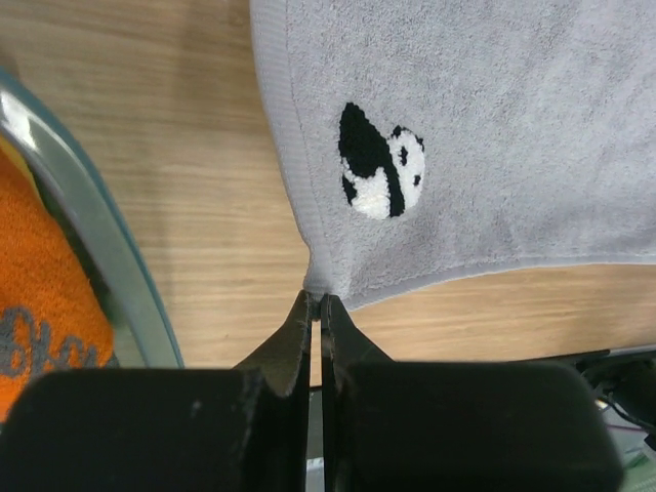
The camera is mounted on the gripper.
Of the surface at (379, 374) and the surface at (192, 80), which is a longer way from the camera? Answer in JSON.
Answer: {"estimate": "surface at (192, 80)"}
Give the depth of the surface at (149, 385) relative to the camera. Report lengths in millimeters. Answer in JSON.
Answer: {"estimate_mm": 33}
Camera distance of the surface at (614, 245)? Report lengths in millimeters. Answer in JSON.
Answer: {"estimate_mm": 311}
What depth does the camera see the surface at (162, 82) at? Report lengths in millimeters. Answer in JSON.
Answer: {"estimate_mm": 171}
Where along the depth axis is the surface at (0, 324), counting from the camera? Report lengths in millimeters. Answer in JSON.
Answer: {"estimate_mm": 154}
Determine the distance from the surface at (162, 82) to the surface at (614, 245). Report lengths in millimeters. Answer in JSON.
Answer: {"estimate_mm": 333}
